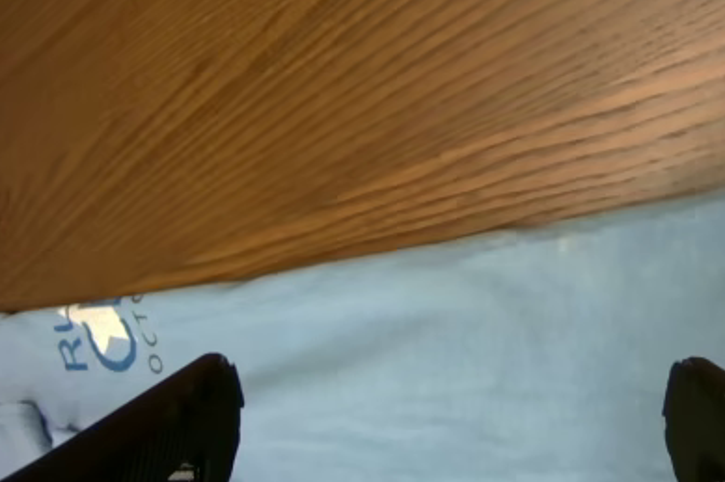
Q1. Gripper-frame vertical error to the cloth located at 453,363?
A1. 15.4 centimetres down

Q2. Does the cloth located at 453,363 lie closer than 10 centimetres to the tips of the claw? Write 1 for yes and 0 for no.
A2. 0

